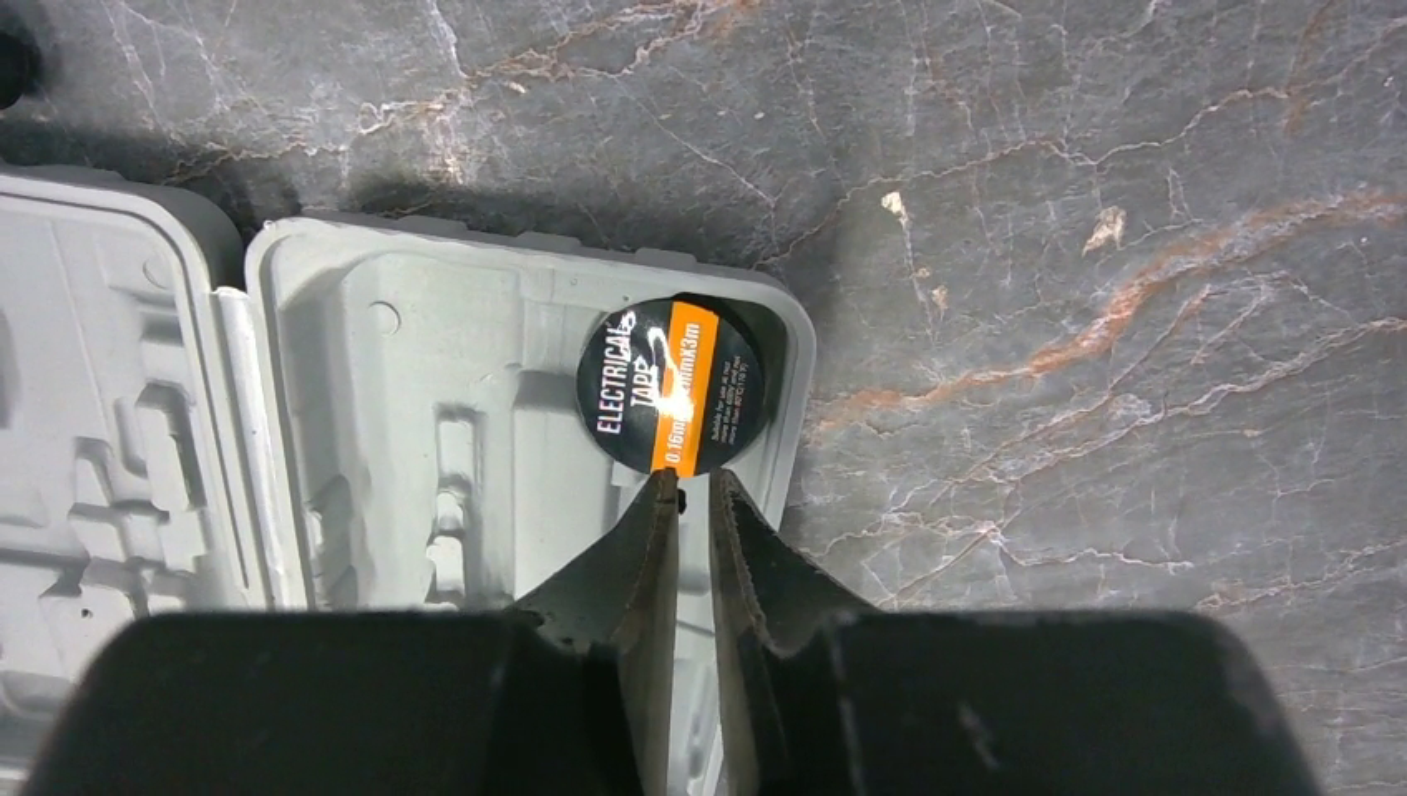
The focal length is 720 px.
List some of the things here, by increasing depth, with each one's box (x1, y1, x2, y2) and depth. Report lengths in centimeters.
- black round object: [577, 297, 765, 478], 15.5 cm
- gray plastic tool case: [0, 169, 815, 794], 18.0 cm

